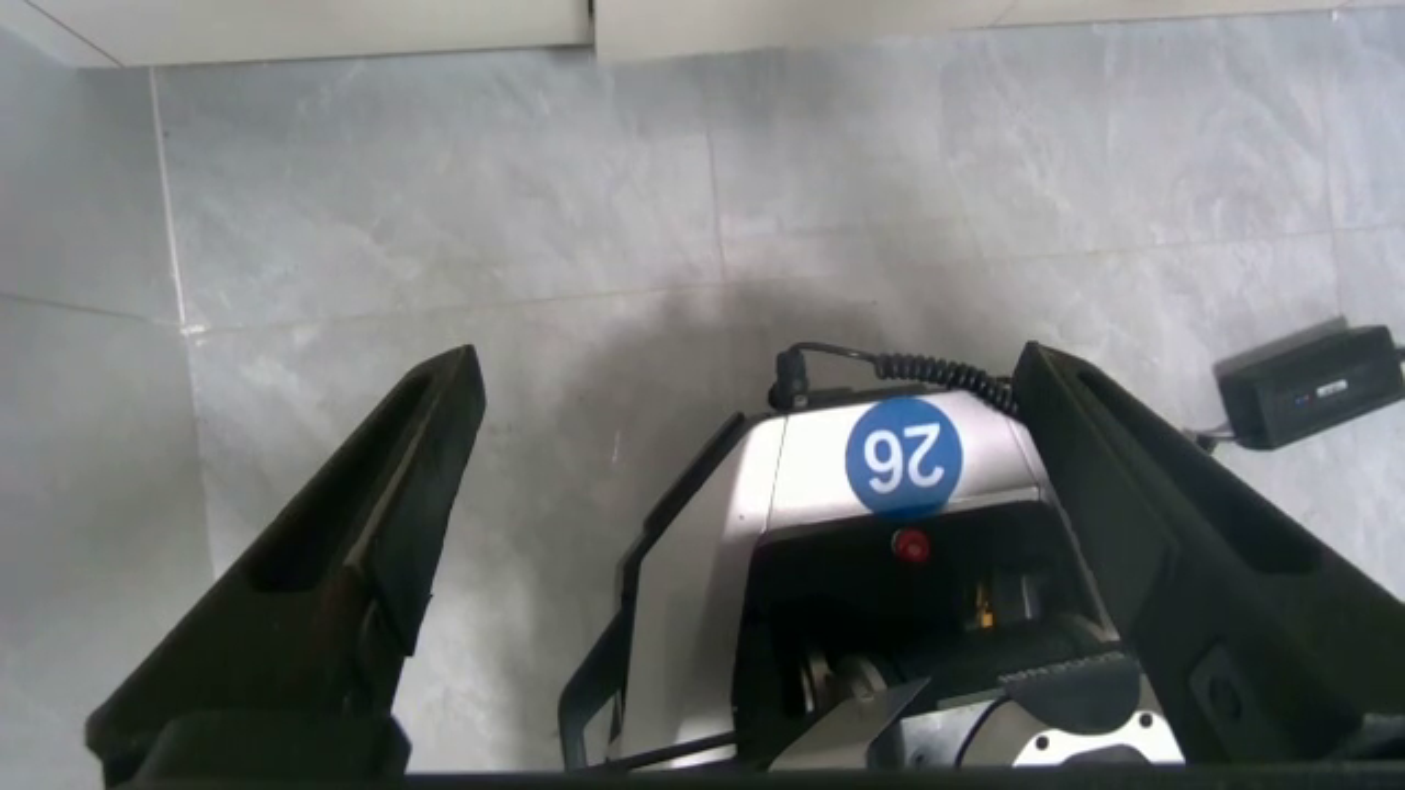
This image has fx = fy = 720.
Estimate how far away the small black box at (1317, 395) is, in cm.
85.6
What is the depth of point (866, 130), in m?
0.80
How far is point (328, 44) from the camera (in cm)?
59.8
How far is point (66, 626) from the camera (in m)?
0.53
